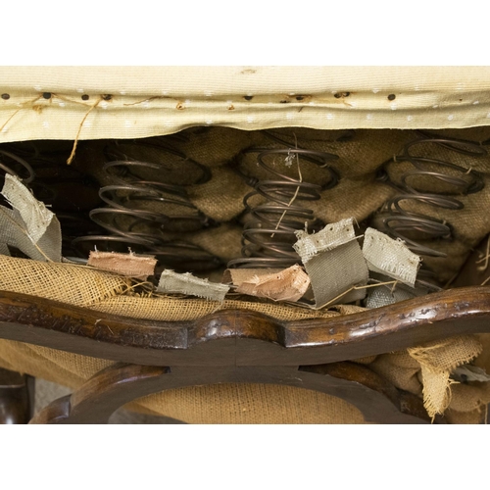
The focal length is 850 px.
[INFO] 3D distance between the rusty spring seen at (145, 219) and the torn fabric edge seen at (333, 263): 0.19 m
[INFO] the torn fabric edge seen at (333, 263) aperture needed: 0.05 m
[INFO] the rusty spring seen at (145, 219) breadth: 0.10 m
